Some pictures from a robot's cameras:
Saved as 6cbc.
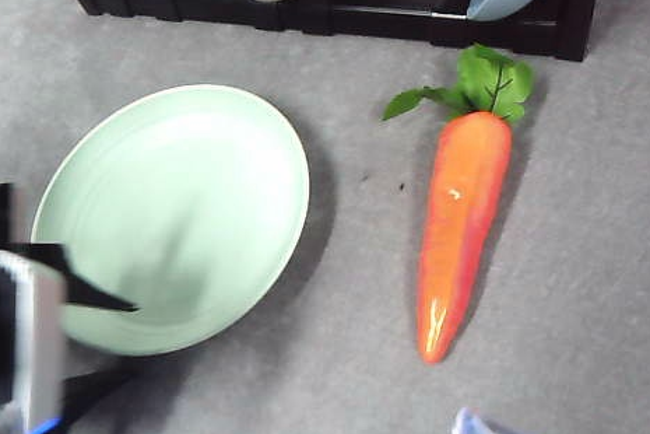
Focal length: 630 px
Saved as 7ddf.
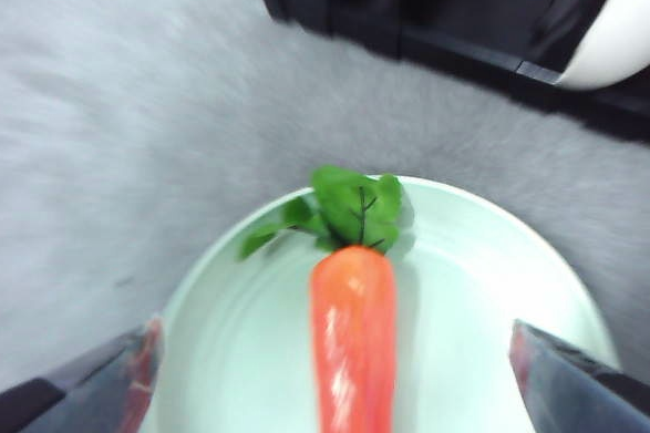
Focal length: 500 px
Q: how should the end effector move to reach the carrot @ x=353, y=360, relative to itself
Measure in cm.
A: right by 0.6 centimeters; down by 4.8 centimeters; forward by 5.6 centimeters
